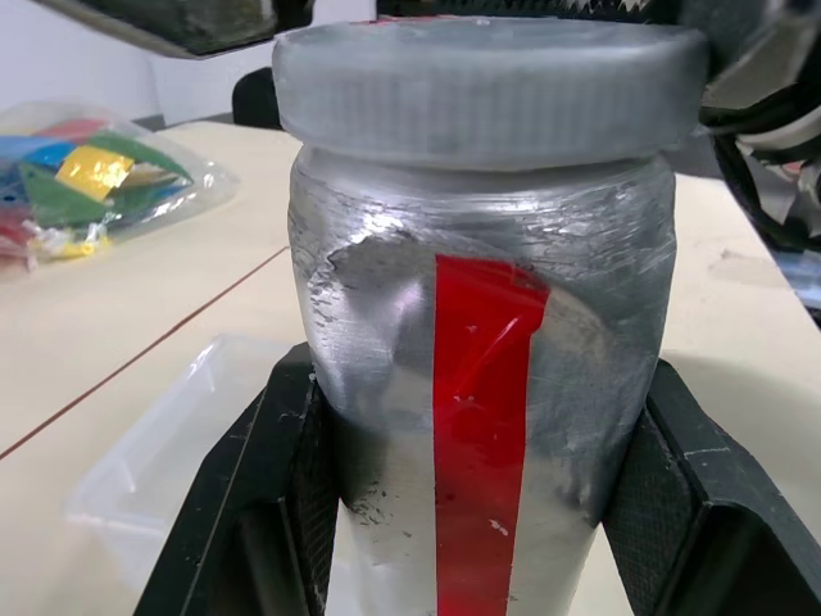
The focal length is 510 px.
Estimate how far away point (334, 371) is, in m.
0.066
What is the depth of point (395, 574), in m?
0.080
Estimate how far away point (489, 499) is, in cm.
6.7
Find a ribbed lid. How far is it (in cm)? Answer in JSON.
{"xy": [559, 108], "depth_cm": 5.0}
